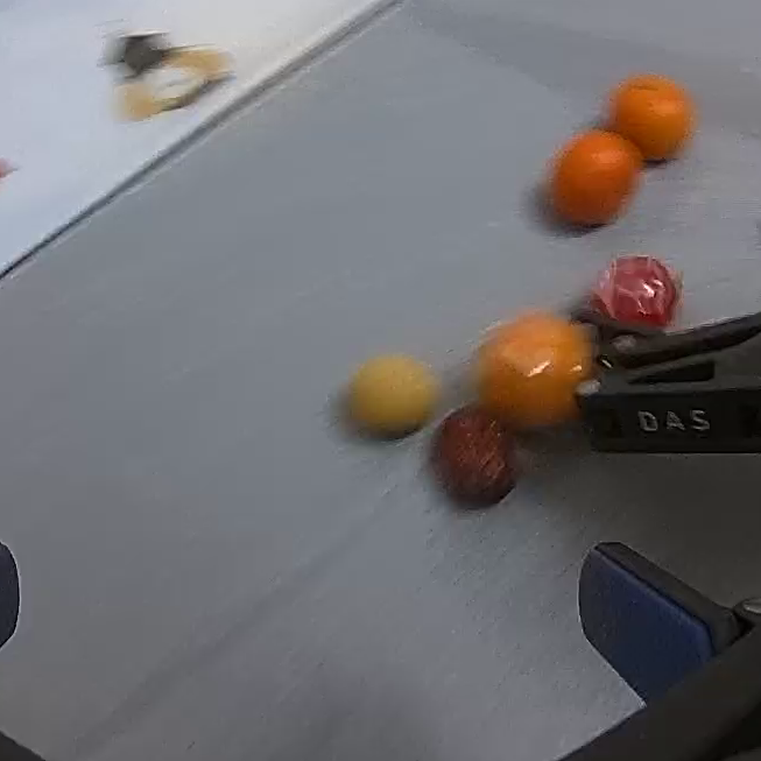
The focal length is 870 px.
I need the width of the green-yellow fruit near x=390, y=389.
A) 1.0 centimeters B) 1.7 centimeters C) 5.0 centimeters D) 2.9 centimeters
D
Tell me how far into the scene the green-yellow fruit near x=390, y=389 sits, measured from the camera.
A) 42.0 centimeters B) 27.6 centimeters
B
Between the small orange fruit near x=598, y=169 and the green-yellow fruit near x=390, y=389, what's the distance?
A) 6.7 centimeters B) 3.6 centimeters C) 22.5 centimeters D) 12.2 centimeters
D
